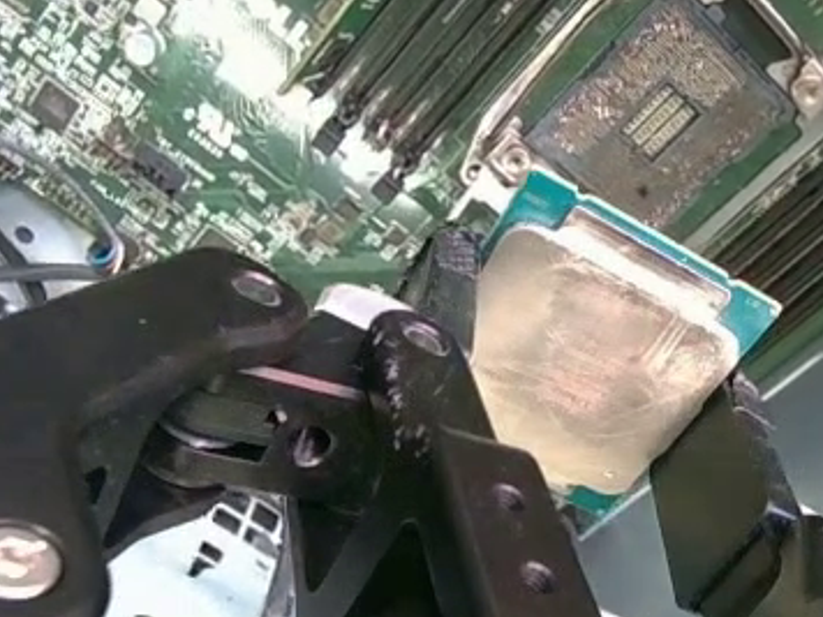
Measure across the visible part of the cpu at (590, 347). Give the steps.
True span ~ 4.1 cm
Edge pixels: (480, 274), (691, 415)
Span in the image = sqrt((691 - 480)**2 + (415 - 274)**2) = 254 px
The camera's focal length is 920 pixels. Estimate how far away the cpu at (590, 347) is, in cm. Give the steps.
Depth = focal length * true span / span in the image = 920 * 4.1 / 254 = 14.9 cm
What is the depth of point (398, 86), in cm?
25.3
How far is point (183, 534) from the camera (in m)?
0.249
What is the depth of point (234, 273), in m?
0.104
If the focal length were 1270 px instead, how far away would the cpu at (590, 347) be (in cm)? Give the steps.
Depth = focal length * true span / span in the image = 1270 * 4.1 / 254 = 20.5 cm
